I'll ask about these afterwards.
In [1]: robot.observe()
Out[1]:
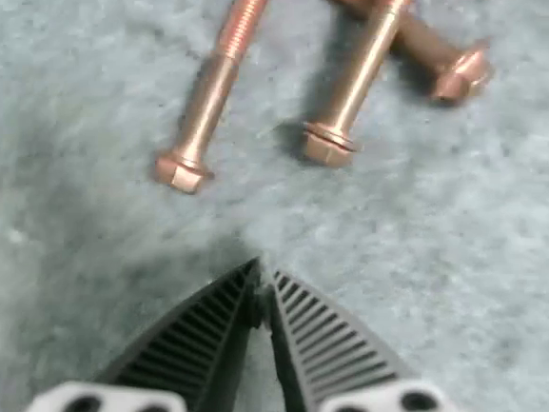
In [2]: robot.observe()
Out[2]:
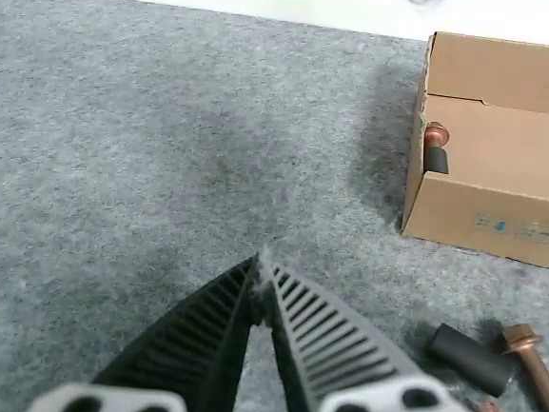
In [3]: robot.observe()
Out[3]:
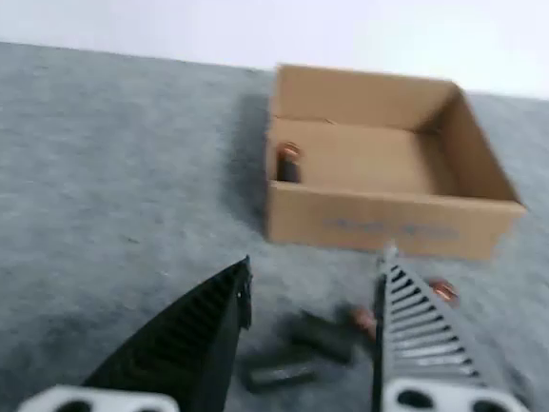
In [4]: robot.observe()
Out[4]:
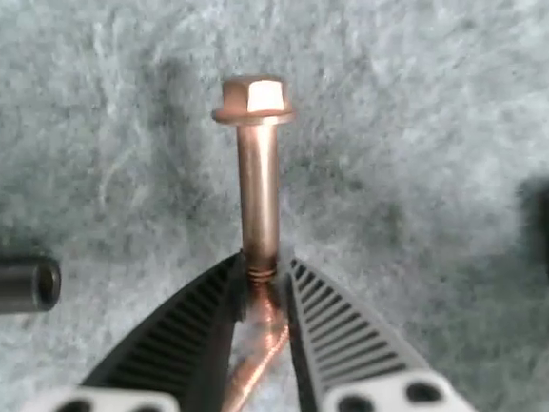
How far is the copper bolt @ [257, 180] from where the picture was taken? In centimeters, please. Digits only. 10.4
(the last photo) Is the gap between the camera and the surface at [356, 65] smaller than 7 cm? No.
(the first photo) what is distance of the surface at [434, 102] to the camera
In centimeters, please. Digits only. 12.7
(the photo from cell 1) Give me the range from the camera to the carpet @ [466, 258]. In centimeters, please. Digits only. 12.3
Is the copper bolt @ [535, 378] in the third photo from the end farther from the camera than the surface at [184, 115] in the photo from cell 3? No.
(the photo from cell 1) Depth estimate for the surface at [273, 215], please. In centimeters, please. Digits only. 13.3
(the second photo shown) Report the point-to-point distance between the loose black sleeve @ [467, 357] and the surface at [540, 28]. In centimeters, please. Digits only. 31.5
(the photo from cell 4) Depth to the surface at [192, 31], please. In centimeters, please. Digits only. 13.6
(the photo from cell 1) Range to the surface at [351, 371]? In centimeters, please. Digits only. 8.4
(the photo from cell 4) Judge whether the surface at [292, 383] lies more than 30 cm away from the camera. No.
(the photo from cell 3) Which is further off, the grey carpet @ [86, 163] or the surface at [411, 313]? grey carpet @ [86, 163]
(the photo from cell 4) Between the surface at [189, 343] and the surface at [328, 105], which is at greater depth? surface at [328, 105]
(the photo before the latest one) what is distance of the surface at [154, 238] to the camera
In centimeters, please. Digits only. 26.9
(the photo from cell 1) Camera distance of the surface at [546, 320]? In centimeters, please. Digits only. 11.8
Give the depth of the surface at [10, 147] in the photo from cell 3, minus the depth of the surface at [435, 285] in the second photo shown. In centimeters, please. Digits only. 9.2
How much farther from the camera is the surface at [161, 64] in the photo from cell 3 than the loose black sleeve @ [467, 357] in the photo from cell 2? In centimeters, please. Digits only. 23.4
